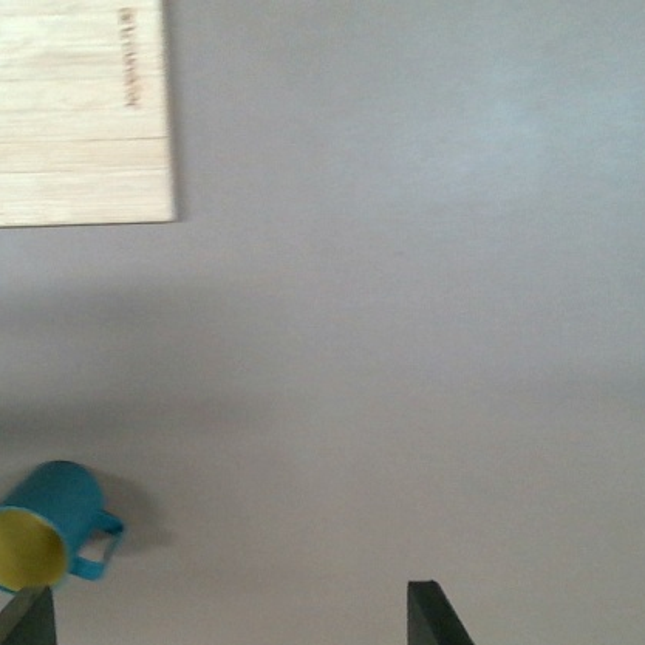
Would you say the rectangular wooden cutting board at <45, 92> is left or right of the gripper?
left
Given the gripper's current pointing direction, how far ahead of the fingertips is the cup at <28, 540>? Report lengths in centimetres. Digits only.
33.3
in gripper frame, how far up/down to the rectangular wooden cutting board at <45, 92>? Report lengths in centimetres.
up 23.8
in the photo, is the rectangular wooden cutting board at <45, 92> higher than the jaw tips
yes
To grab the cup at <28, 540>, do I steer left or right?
left
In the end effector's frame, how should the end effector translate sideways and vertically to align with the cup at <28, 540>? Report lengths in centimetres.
left 19.5; down 12.1
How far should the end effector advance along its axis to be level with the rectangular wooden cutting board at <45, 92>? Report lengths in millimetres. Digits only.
316
